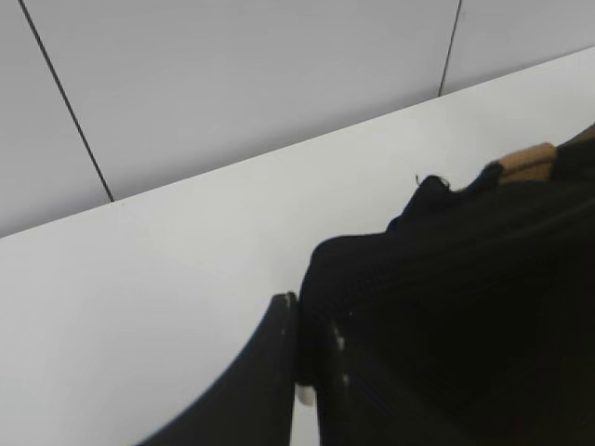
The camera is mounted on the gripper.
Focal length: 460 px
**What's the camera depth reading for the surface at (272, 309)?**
Roughly 11cm.

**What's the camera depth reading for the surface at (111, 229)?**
Roughly 37cm.

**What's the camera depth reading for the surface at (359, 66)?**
Roughly 45cm.

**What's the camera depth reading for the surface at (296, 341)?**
Roughly 10cm.

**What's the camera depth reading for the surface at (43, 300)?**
Roughly 32cm.

